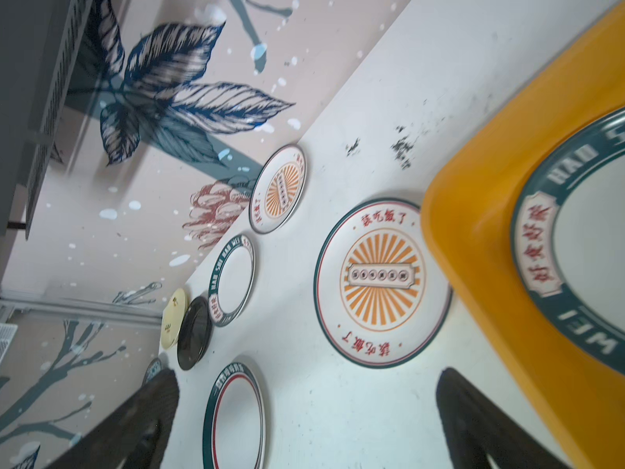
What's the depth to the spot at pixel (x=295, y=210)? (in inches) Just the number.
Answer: 18.8
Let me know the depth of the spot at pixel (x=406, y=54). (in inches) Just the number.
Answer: 15.4
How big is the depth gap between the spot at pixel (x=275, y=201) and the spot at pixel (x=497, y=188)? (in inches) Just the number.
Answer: 11.6
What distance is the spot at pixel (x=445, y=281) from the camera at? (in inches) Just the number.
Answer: 10.2
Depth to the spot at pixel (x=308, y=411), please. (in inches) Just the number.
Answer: 13.1
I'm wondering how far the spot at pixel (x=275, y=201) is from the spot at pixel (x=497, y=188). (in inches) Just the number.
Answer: 15.0
